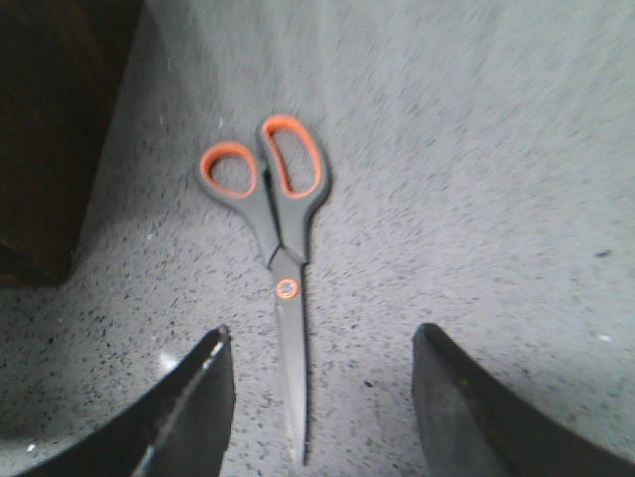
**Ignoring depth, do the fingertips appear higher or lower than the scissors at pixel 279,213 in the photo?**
lower

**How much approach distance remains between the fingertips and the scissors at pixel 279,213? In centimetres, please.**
roughly 16.2 cm

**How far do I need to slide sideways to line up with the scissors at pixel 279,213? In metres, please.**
0.022 m to the left

